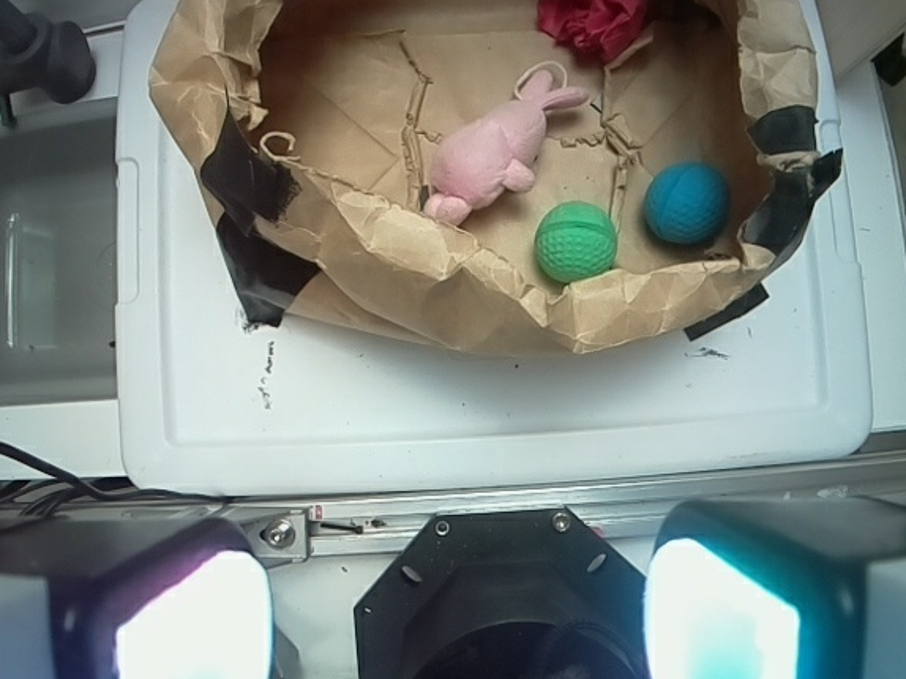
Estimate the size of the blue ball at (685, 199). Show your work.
Physical size ~ 4.1 cm
Edge pixels: (685, 161), (685, 245)
Size in the image = 245 - 161 = 84 px
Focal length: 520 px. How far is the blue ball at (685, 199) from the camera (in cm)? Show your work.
Distance from the camera = focal length * physical size / size in the image = 520 * 4.1 / 84 = 25.4 cm
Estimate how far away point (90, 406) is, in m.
0.285
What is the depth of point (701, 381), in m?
0.279
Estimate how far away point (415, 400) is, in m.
0.281
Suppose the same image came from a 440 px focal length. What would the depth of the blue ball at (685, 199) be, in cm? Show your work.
Distance from the camera = focal length * physical size / size in the image = 440 * 4.1 / 84 = 21.5 cm
